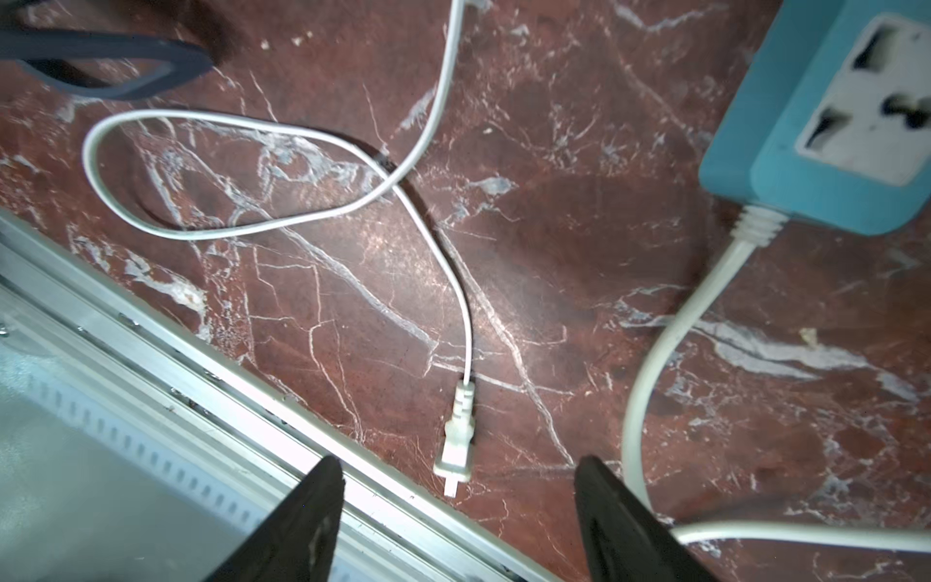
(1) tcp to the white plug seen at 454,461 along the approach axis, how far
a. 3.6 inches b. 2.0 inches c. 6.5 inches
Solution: b
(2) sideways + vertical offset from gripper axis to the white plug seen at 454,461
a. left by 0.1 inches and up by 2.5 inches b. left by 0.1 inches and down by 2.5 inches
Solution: b
